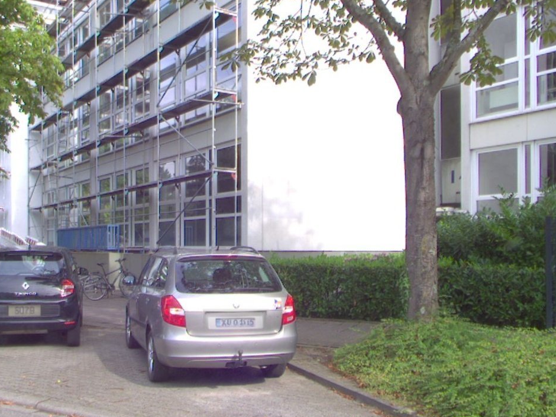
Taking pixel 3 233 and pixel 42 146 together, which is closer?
pixel 3 233

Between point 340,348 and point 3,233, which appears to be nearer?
point 340,348

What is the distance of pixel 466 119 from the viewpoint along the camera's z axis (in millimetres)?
18709

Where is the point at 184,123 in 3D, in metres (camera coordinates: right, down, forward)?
(-3.01, -2.58, 18.35)

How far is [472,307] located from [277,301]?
19.5 feet

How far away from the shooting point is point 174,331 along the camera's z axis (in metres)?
5.82

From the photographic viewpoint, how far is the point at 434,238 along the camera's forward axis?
711 cm

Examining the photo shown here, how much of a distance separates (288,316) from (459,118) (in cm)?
1813

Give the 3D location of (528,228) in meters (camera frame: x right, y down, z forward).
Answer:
(4.55, 0.38, 11.48)

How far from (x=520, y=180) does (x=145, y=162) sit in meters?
11.7

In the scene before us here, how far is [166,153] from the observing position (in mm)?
19012

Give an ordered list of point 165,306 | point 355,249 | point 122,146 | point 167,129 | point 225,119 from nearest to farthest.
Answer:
point 165,306, point 225,119, point 355,249, point 167,129, point 122,146

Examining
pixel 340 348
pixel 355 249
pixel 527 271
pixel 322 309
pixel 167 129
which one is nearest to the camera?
pixel 340 348

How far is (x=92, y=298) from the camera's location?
1559cm

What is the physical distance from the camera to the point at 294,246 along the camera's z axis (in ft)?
53.3

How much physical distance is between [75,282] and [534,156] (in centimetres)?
1335

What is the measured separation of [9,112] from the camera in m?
15.1

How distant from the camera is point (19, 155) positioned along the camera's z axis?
28958 mm

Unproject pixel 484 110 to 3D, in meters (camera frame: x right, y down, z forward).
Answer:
(6.16, -2.84, 18.91)

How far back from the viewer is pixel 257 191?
612 inches

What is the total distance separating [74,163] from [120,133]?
6.02m

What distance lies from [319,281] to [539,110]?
8.90 metres

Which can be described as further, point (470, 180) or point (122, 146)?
point (122, 146)
